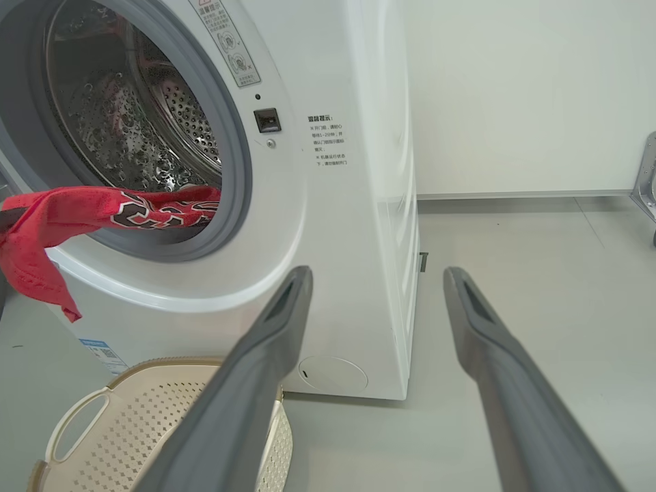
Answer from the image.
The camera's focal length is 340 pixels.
Query: How far is the surface at (517, 354) from me, looking through this camera in mm? A rough figure will do. Digits only.
Result: 68
Query: what depth is the surface at (335, 100) at
Answer in mm. A rough figure will do. Digits only.
Result: 246
Query: Depth ordering question: the surface at (391, 179) in front of the surface at (336, 358) relative to the camera?
Result: Yes
Query: Give me the depth of the surface at (83, 176). Answer in mm. A rough figure will do. Digits only.
Result: 454
